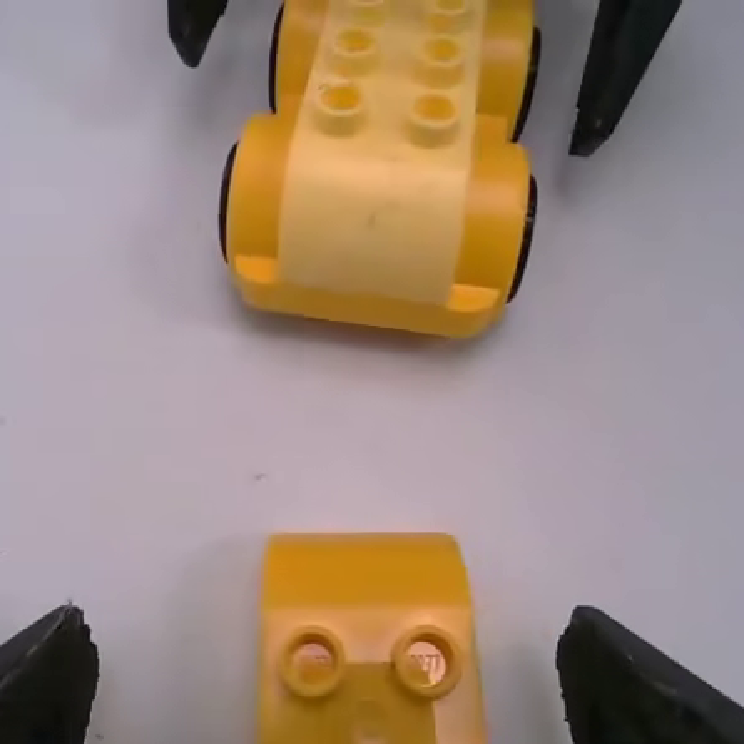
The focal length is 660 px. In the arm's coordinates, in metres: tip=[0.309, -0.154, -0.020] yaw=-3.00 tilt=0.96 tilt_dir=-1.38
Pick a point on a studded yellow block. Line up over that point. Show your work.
Studded yellow block: pixel (368, 667)
Spot straight below the gripper: (321, 644)
Error right in the image ≈ 0.007 m
Error up in the image ≈ -0.003 m
Image right, in the arm's axes = (cos(yaw), sin(yaw)) = (cos(-3.00), sin(-3.00)) = (-0.990, -0.141)
Image up, in the arm's axes = (-sin(yaw), cos(yaw)) = (0.141, -0.990)
Move = error right · image right + error up · image up = 0.007 · (-0.990, -0.141) + (-0.003) · (0.141, -0.990) = (-0.007, 0.002) m
New position = tip + move = (0.309, -0.154) + (-0.007, 0.002) = (0.302, -0.152) m
Length of the move = √((-0.007)² + 0.002²) = 0.007 m
Already lined up (within 0.02 m)? 0.007 < 0.02, so yes
